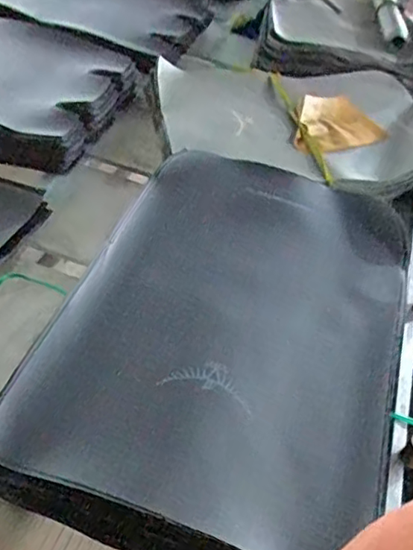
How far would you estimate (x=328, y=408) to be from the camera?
1.676 ft

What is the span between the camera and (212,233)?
65.9 centimetres

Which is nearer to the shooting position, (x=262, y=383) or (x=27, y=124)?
(x=262, y=383)

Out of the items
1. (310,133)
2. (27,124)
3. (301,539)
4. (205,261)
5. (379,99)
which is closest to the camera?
(301,539)

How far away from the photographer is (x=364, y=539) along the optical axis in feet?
1.111

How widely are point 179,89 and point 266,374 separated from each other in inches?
22.89

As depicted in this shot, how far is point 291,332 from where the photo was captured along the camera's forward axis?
57.9 centimetres

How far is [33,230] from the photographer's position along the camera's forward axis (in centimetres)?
74.4

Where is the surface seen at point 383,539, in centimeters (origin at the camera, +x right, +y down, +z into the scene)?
(10.5, 15.7, 33.0)

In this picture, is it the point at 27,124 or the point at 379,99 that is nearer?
the point at 27,124

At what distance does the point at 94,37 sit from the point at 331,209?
2.014 feet

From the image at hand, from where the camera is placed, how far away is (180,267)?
0.612 meters

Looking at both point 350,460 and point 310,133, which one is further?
point 310,133

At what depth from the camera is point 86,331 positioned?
0.527m

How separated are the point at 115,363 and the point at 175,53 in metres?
0.821

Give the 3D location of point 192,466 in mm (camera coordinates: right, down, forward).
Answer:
(-11, 159, 458)

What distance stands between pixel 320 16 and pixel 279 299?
970 millimetres

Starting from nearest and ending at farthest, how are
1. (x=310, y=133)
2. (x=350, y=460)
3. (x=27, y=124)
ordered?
(x=350, y=460)
(x=27, y=124)
(x=310, y=133)

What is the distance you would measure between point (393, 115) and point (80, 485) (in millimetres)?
926

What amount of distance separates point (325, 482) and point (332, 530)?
0.132ft

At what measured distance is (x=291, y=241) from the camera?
0.677 m

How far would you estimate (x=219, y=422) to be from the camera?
1.614 ft

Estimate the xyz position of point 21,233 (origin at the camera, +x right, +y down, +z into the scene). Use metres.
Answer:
(-0.243, -0.054, 0.736)
